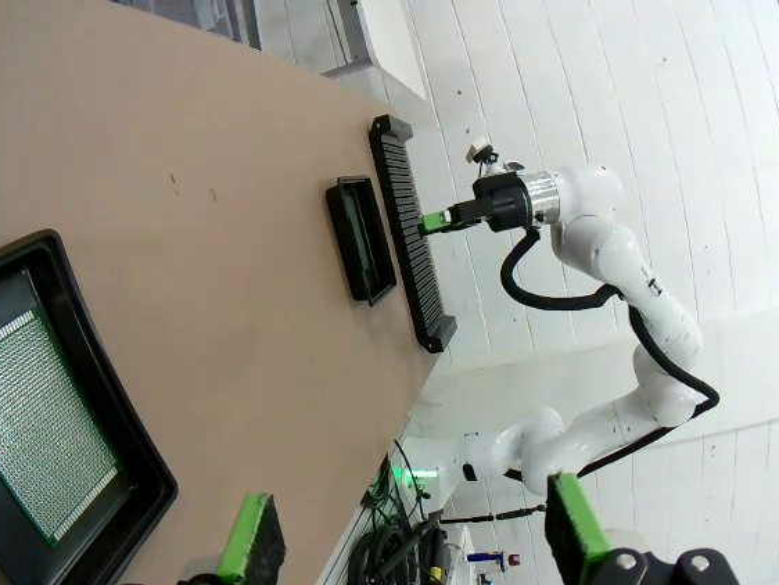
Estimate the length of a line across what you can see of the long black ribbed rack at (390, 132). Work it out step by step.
Physical size ≈ 47.5 cm
Edge pixels: (386, 115), (440, 351)
Size in the image = √((440 − 386)² + (351 − 115)²) = 242 px
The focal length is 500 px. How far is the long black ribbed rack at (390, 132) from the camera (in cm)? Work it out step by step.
Distance = focal length × physical size ÷ size in the image = 500 × 47.5 ÷ 242 = 98.1 cm
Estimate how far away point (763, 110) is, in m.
1.66
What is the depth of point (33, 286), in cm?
23.4
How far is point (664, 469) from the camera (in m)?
2.20
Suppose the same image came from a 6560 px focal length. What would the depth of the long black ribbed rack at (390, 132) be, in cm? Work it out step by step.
Distance = focal length × physical size ÷ size in the image = 6560 × 47.5 ÷ 242 = 1287.6 cm
